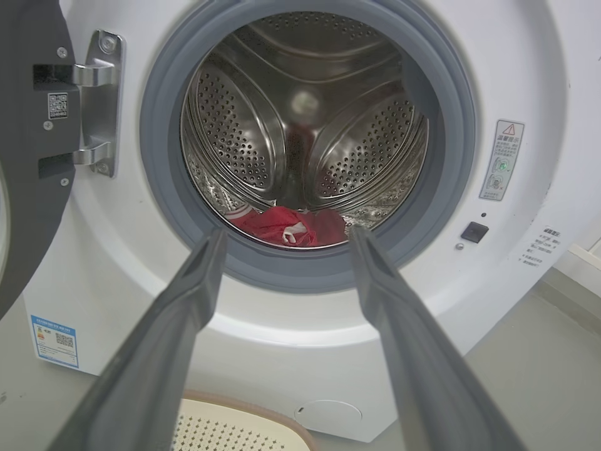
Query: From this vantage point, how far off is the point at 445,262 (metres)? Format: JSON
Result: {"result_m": 0.378}
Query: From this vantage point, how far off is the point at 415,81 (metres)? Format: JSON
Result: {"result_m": 0.316}
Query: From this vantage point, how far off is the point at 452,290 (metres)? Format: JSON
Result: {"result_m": 0.388}
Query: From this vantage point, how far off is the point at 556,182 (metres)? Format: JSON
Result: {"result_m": 0.299}
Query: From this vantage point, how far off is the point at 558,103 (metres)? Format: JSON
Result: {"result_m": 0.267}
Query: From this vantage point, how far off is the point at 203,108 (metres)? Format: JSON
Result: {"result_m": 0.679}
